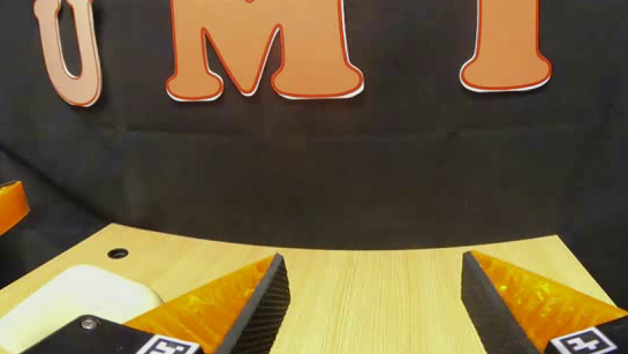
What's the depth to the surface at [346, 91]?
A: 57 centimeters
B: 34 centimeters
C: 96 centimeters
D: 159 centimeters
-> A
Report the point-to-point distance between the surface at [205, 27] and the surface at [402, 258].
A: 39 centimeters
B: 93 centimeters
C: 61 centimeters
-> C
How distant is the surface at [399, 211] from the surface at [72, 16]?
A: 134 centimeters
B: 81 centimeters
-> B
